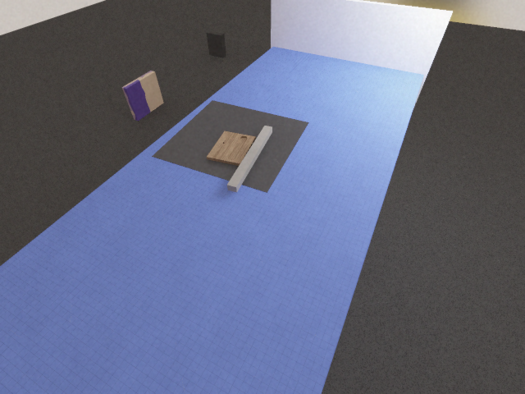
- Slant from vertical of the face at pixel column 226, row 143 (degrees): 90 degrees
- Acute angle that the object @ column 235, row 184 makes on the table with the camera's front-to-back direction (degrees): 21 degrees
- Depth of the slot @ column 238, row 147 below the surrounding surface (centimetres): 0.6 centimetres
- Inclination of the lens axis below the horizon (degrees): 47 degrees
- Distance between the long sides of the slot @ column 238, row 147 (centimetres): 2.2 centimetres
